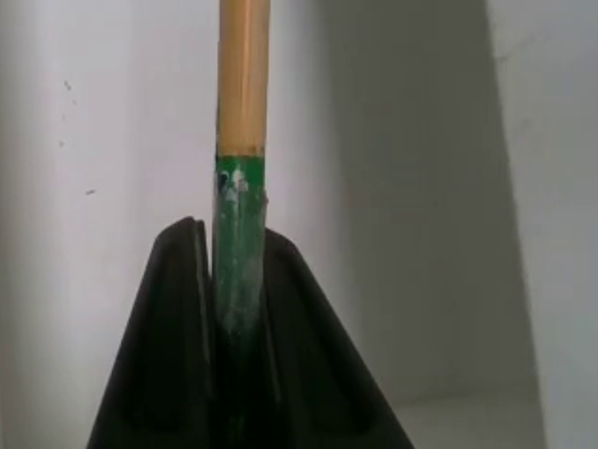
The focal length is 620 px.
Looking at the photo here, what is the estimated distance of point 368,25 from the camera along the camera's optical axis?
1.232ft

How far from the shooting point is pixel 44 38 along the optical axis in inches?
11.73

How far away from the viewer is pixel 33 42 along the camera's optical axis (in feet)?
0.969

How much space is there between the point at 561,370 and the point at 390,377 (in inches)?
7.30

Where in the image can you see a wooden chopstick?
[241, 35]

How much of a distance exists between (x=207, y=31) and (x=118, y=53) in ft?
0.167

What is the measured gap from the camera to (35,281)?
277 mm

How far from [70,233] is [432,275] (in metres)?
0.200

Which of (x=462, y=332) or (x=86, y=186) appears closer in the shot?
(x=86, y=186)

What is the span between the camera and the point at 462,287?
0.371 m

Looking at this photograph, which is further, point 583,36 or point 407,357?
point 407,357

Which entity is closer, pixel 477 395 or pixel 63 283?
pixel 63 283

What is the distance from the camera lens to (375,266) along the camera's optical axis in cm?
35.3

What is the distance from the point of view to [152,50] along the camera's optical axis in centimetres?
32.0

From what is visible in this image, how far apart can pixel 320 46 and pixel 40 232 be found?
0.613 feet

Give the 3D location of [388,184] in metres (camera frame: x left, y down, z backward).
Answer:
(-0.048, -0.022, -0.365)

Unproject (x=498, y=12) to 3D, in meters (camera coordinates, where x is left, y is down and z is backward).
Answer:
(-0.049, -0.054, -0.173)

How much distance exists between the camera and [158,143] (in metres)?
0.313
